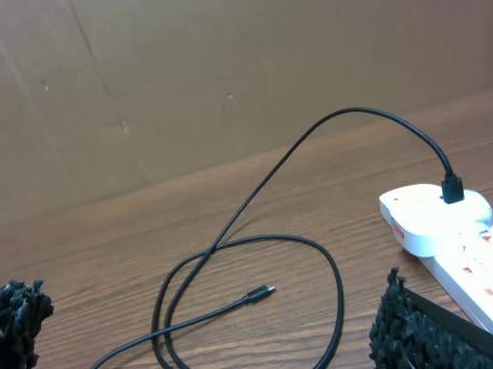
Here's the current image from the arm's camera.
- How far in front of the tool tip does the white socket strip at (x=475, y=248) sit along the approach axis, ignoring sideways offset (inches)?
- 6.1 in more.
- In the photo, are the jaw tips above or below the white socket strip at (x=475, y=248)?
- The jaw tips appear below the white socket strip at (x=475, y=248) in the photo.
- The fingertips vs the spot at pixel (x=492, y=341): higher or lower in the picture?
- The fingertips are higher in the picture.
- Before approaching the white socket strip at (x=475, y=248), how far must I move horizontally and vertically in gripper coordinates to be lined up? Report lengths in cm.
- The alignment correction needed for the white socket strip at (x=475, y=248) in the tool frame is 20.7 cm right and 9.7 cm down.
